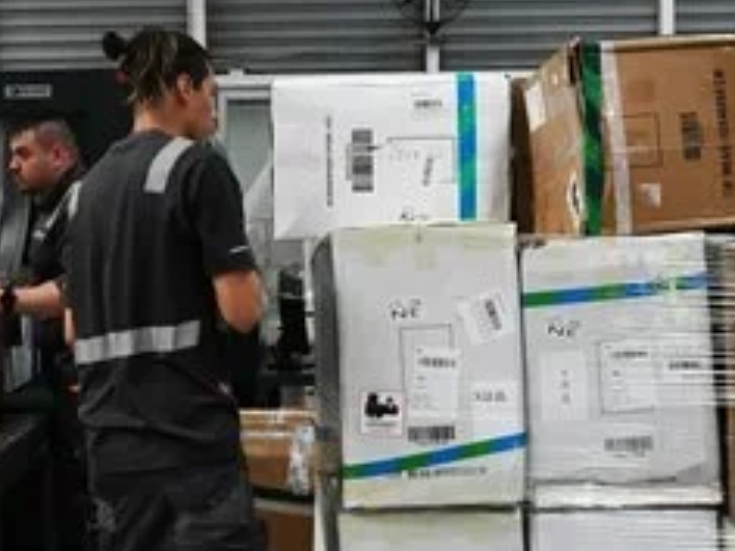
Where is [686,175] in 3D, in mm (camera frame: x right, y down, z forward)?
(701, -218, 3255)

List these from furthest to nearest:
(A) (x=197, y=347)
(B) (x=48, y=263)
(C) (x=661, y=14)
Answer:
(C) (x=661, y=14)
(B) (x=48, y=263)
(A) (x=197, y=347)

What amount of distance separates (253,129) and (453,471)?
378 inches

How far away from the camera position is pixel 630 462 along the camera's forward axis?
320 centimetres

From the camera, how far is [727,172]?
10.7 ft

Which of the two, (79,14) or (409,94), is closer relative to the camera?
(409,94)

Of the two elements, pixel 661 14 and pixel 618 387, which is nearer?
pixel 618 387

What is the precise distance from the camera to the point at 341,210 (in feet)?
10.9

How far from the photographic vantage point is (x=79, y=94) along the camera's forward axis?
4.88m

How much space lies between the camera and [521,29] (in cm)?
1252

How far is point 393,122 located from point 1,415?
1.82 metres

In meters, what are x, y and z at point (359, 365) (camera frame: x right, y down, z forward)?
(-0.02, 0.20, 3.17)

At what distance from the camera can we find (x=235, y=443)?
312 centimetres

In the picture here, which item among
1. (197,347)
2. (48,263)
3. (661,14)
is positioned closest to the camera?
(197,347)

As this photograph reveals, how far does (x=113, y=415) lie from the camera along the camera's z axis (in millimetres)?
3098

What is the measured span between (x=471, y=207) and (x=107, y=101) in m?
1.96

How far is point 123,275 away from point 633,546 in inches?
49.3

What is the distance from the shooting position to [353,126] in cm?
334

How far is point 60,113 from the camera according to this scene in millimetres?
4915

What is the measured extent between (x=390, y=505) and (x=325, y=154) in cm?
81

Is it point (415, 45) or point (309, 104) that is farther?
point (415, 45)

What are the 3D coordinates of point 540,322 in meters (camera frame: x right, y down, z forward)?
(0.38, 0.10, 3.20)

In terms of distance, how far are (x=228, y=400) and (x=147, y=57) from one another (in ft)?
2.52
